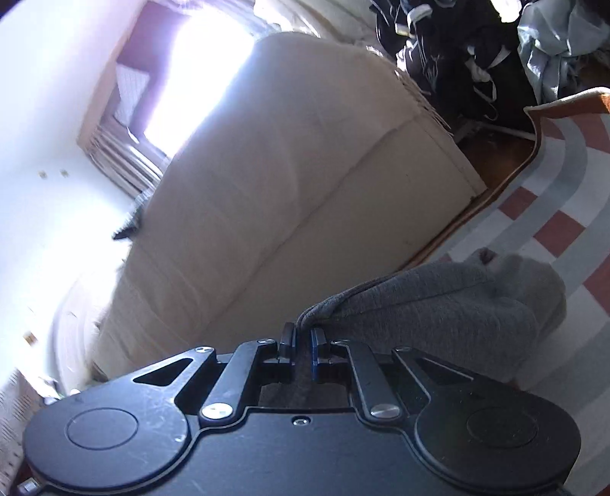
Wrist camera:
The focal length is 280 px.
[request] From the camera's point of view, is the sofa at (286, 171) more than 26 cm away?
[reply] yes
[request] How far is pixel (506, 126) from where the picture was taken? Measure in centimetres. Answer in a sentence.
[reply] Pixel (506, 126) sits 43.9 cm from the camera.
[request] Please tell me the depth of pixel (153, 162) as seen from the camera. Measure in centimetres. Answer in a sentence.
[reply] Pixel (153, 162) lies at roughly 254.3 cm from the camera.
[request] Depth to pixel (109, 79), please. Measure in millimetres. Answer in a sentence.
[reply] Pixel (109, 79) sits 2059 mm from the camera.
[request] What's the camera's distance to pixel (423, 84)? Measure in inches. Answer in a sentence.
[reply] From the lens, pixel (423, 84) is about 17.0 in away.
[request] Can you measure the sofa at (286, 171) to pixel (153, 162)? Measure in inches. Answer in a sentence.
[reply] The sofa at (286, 171) and pixel (153, 162) sit about 104.0 in from each other.
